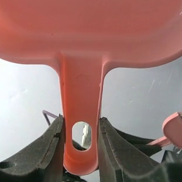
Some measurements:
- Which is at a greater distance from the camera, the spot at pixel (93, 176) or the pink dustpan near (84, 2)?
= spot at pixel (93, 176)
- How much distance separates the camera from the spot at pixel (164, 40), in millimeters? Digits only.
= 135
- For the spot at pixel (151, 50) and the spot at pixel (156, 156), whose distance to the camera is larger?
= spot at pixel (156, 156)
- How much distance separates the camera from the spot at pixel (93, 88), in millimeters? Digits only.
= 140
